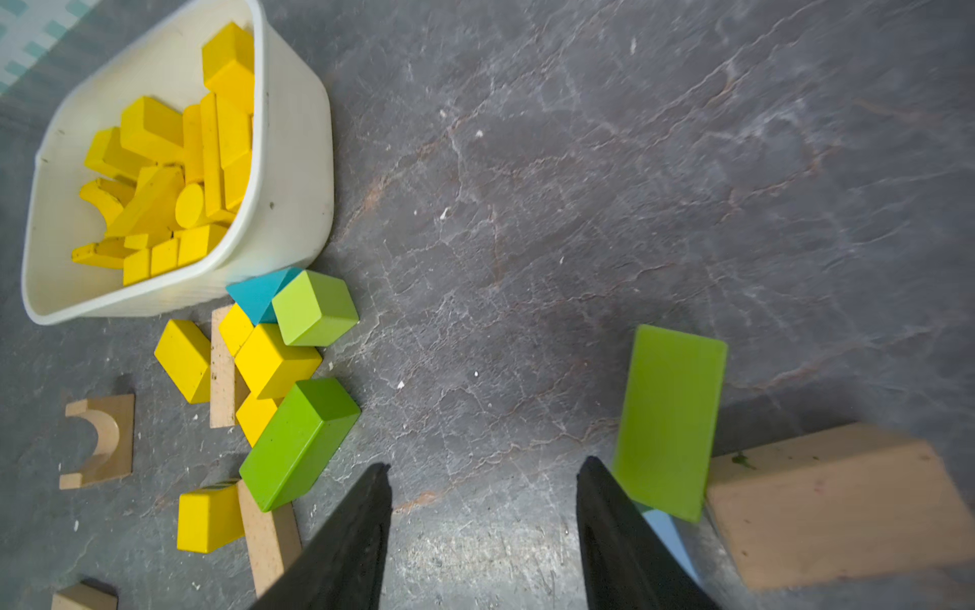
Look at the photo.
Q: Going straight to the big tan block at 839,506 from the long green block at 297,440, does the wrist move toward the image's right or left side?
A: right
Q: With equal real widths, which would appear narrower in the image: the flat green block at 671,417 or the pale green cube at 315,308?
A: the pale green cube
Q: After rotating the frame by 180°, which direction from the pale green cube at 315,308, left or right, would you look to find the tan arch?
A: right
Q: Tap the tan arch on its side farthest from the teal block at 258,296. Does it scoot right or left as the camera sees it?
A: right
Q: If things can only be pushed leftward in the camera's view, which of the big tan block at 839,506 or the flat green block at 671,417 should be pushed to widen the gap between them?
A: the flat green block
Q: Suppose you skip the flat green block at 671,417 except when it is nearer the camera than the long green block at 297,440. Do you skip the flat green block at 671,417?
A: no
